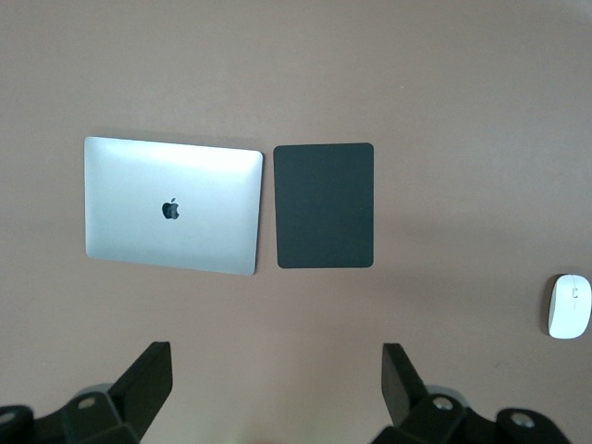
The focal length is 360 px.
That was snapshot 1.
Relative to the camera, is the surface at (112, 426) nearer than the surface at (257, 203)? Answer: Yes
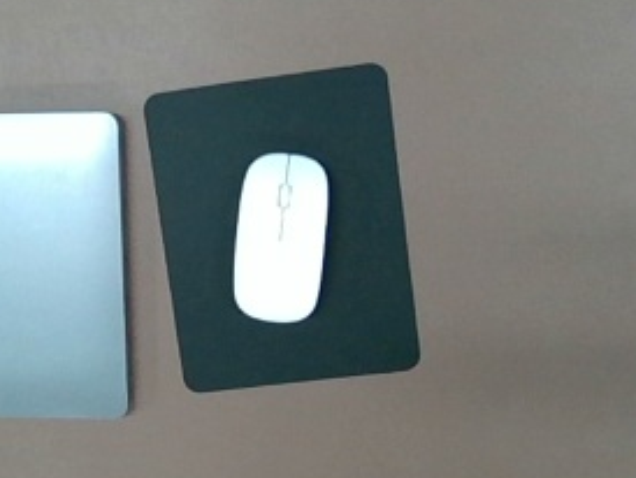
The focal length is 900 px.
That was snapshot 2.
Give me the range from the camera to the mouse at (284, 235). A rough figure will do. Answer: ~59cm
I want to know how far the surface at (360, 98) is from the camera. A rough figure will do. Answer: ~60cm
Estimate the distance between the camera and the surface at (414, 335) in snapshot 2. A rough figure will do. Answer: ~62cm
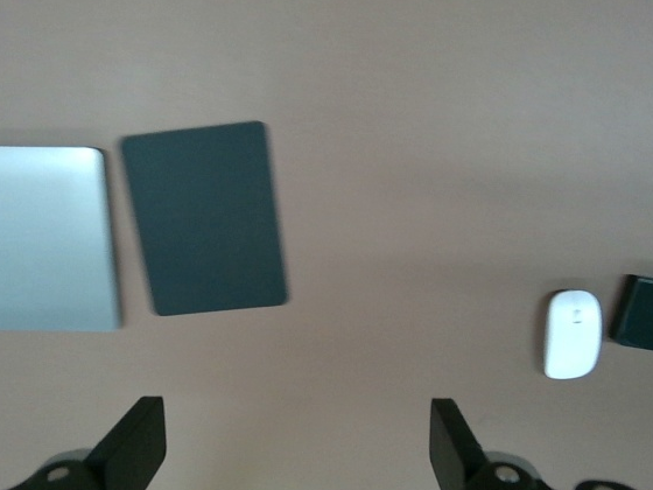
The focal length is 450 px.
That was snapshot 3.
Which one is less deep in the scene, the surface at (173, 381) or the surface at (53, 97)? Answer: The surface at (53, 97)
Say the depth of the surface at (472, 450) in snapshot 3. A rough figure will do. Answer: ~12cm
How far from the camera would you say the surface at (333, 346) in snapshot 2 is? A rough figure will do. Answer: ~62cm
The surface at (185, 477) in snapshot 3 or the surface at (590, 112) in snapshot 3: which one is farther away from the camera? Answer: The surface at (185, 477) in snapshot 3
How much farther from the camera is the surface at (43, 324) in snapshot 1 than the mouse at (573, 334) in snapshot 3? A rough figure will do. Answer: 15cm
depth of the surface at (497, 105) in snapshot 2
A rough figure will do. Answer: ~60cm
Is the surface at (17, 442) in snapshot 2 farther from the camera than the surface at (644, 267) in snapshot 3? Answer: Yes
